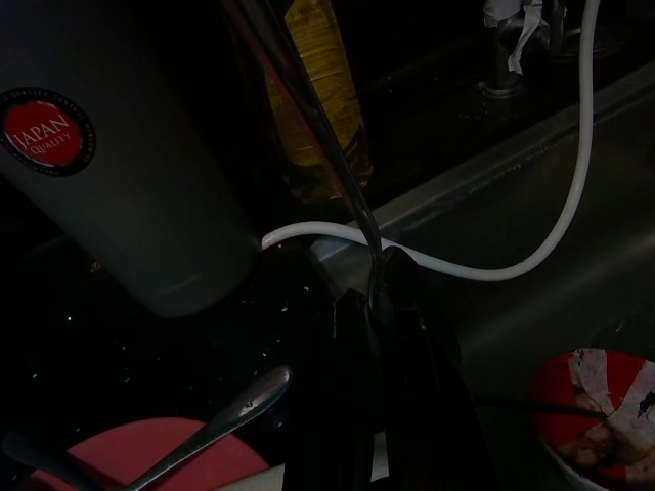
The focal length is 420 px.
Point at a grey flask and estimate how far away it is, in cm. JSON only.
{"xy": [122, 153], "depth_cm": 24.0}
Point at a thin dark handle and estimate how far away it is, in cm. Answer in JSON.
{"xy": [306, 114], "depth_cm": 6.6}
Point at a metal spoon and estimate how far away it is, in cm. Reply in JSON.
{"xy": [220, 418], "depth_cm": 22.2}
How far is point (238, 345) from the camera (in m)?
0.28
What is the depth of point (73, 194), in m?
0.25
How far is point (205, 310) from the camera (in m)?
0.30
